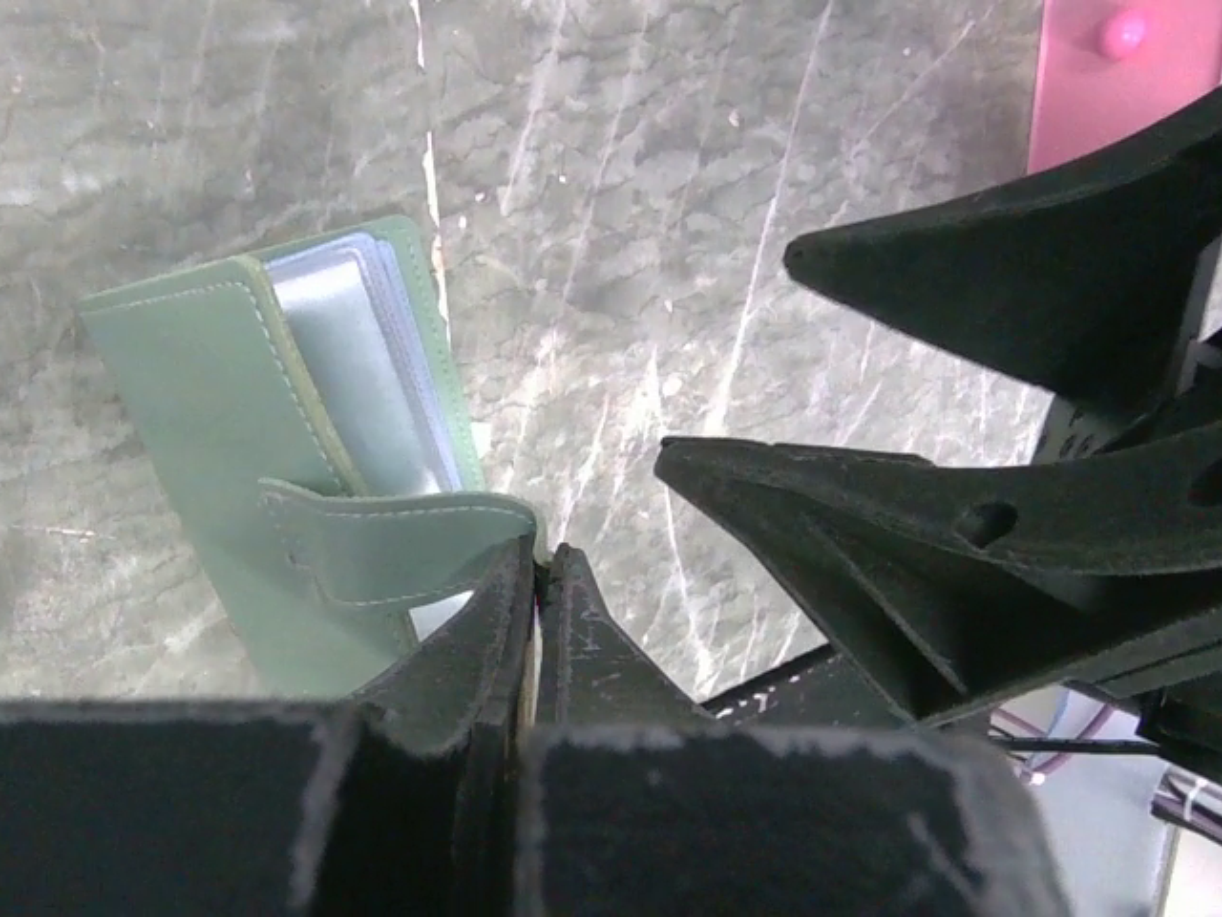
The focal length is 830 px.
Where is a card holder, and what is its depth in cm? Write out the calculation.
Location: (340, 539)
Endpoints: (240, 256), (411, 614)
Size in pixels = √((411 - 240)² + (614 - 256)²) = 397 px
True size ≈ 7.0 cm
Depth = focal length × true size / size in pixels = 830 × 7.0 / 397 = 14.6 cm
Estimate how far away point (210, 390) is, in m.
0.157
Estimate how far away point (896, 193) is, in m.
0.342
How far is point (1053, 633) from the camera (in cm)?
13.8
